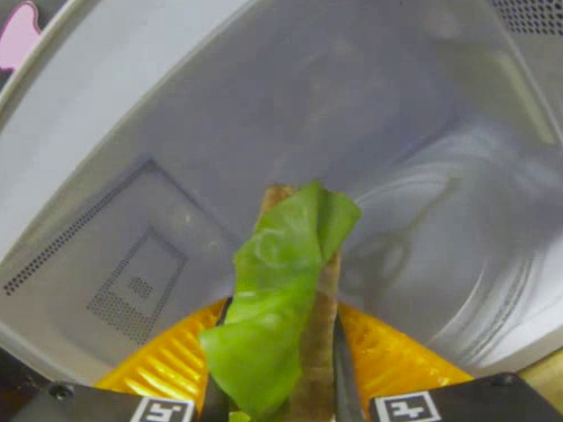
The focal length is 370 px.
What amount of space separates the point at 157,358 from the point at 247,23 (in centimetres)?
10.4

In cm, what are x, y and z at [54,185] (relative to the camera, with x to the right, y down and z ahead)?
(-6.0, -0.5, 8.3)

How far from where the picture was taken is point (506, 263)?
173 mm

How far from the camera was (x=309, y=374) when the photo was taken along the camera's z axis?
4.24 inches

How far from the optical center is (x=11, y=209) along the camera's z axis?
89 mm

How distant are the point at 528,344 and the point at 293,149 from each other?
0.297 metres

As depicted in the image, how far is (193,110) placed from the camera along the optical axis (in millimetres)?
336

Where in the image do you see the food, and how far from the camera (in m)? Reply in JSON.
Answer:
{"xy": [283, 301], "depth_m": 0.109}

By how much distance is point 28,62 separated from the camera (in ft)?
0.208

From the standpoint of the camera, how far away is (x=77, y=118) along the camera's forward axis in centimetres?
7.2

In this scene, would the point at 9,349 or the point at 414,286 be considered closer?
the point at 9,349

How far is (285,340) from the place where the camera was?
10.1cm

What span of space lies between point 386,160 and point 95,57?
0.315 m

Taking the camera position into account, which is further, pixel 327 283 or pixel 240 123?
pixel 240 123

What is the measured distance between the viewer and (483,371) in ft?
0.478

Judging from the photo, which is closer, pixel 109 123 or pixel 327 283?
pixel 109 123

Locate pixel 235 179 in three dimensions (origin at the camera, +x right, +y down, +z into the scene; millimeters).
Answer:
(-49, -38, 386)

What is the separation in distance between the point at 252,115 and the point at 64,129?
284mm
